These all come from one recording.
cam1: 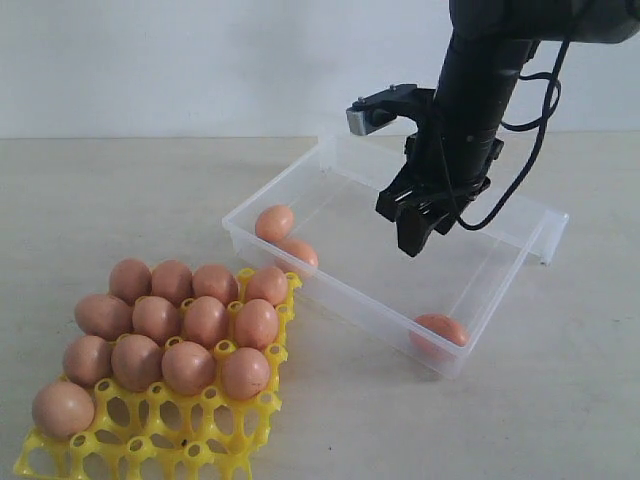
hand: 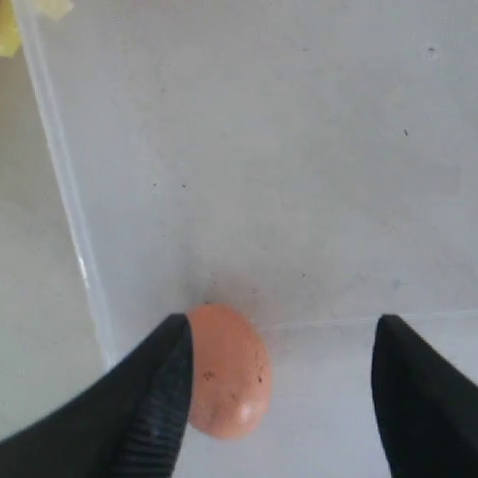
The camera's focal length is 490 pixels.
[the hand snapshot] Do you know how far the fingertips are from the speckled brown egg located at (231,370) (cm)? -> The speckled brown egg located at (231,370) sits 8.2 cm from the gripper's fingertips.
